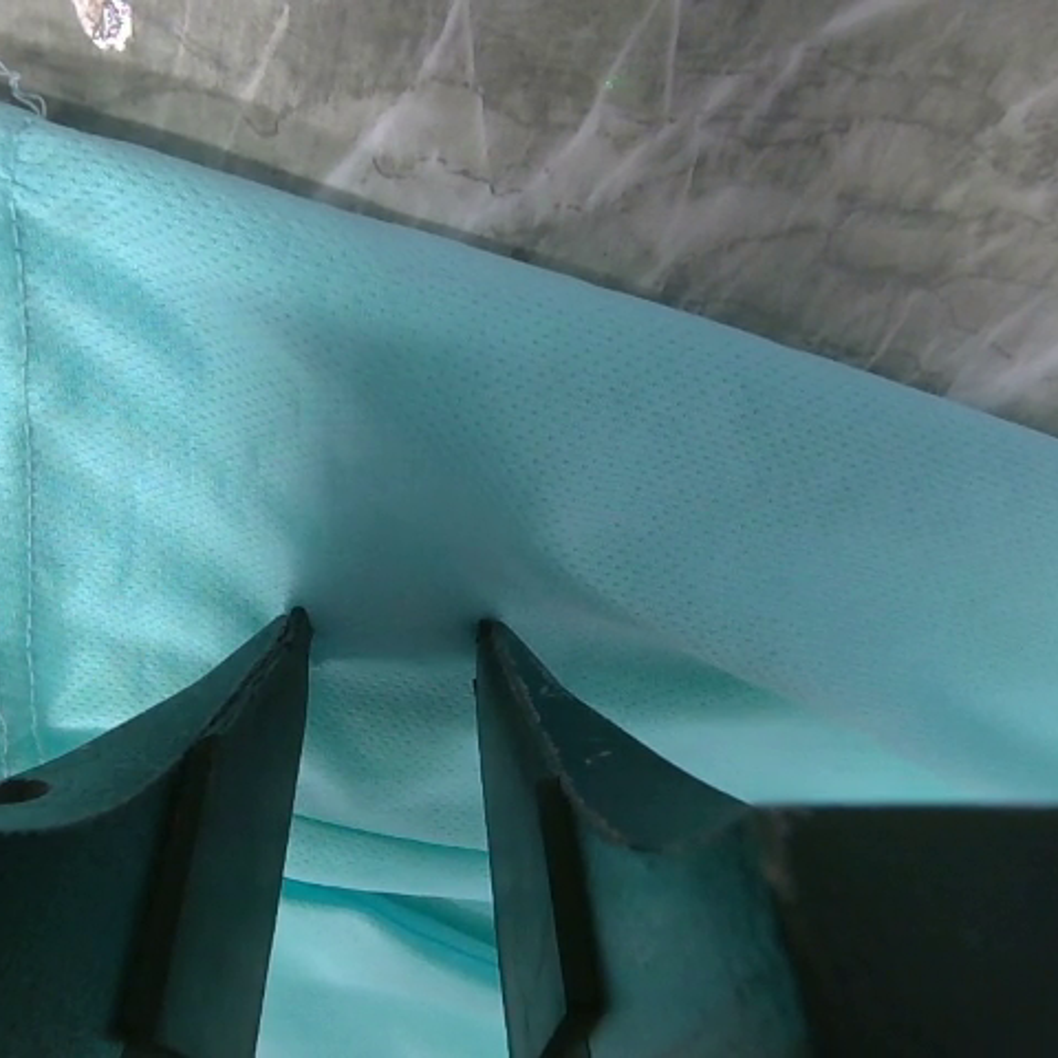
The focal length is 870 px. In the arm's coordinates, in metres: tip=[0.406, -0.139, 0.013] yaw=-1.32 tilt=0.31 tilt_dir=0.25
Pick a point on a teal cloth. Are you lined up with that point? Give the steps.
Teal cloth: pixel (190, 402)
Spot straight below the gripper: (390, 637)
Error right in the image ≈ -0.028 m
Error up in the image ≈ 0.044 m
Image right, in the arm's axes = (cos(yaw), sin(yaw)) = (cos(-1.32), sin(-1.32)) = (0.248, -0.969)
Image up, in the arm's axes = (-sin(yaw), cos(yaw)) = (0.969, 0.248)
Move = error right × image right + error up × image up = -0.028 × (0.248, -0.969) + 0.044 × (0.969, 0.248) = (0.036, 0.038) m
Goal = tip + move = (0.406, -0.139) + (0.036, 0.038) = (0.442, -0.101) m
Distance to move = √(0.036² + 0.038²) = 0.052 m
Lined up (within 0.02 m)? 0.052 ≥ 0.02, so no
